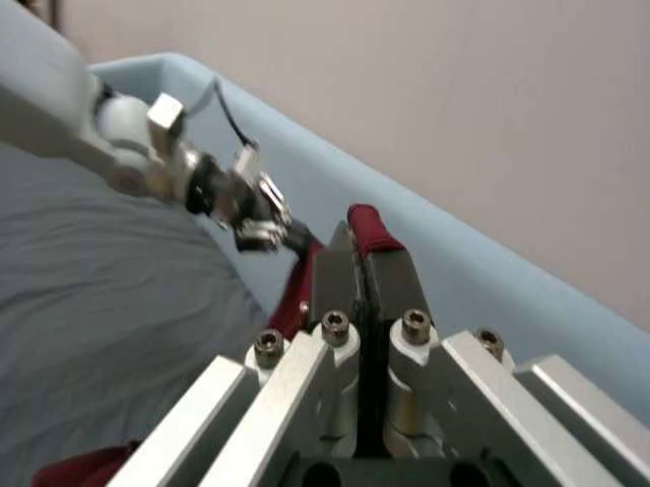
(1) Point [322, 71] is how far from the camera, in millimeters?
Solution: About 954 millimeters.
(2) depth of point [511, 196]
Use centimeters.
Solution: The camera is 64.5 centimeters from point [511, 196].
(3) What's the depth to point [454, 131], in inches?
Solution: Looks like 28.1 inches.
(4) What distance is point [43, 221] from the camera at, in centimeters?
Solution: I'd say 78.6 centimeters.
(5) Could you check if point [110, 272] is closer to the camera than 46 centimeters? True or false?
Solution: False.
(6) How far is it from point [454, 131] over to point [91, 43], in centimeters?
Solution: About 265.9 centimeters.
